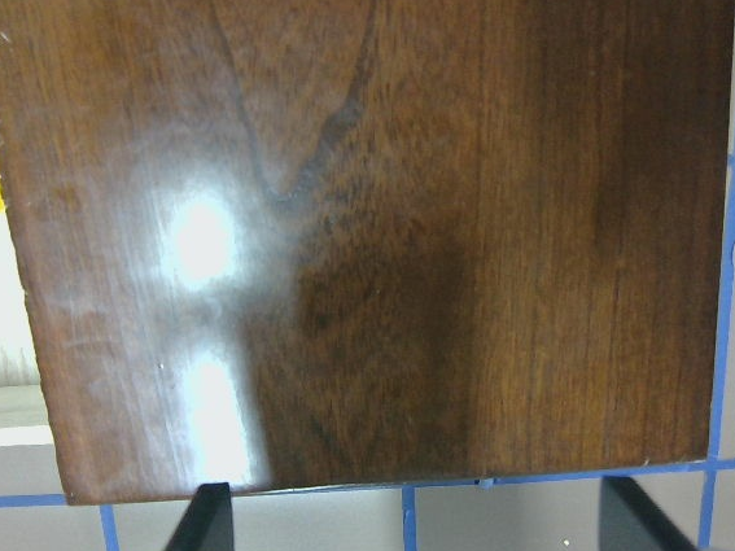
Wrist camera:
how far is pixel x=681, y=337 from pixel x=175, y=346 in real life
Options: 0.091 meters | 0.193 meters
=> 0.193 meters
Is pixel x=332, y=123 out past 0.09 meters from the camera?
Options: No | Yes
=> Yes
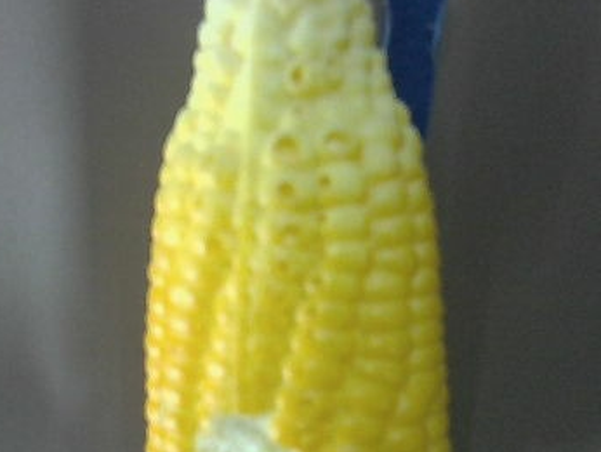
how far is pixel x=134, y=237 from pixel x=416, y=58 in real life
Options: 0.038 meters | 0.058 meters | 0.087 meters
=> 0.058 meters
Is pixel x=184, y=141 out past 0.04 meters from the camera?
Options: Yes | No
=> Yes
